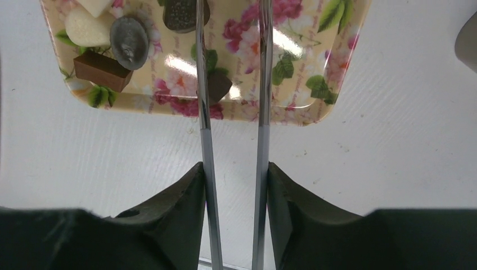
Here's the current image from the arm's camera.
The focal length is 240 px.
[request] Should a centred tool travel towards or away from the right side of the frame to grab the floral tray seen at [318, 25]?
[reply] Towards.
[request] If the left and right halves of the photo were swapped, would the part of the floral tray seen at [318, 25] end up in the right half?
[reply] No.
